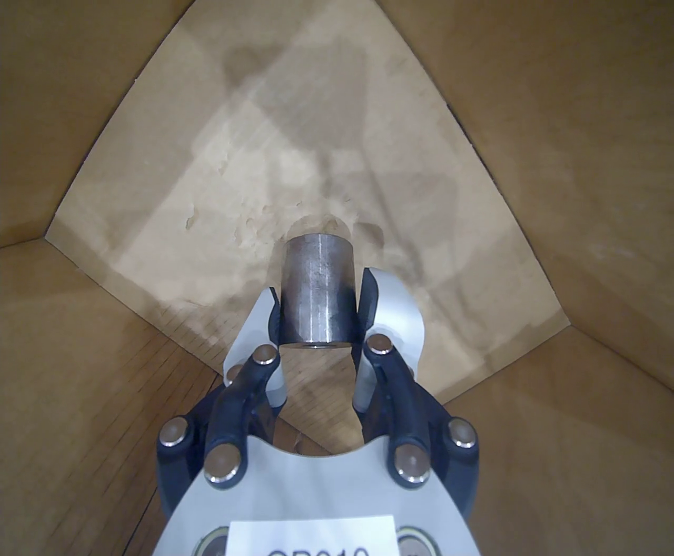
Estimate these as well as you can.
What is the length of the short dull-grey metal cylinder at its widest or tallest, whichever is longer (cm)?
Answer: 4.8 cm
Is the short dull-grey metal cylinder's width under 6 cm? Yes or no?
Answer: yes
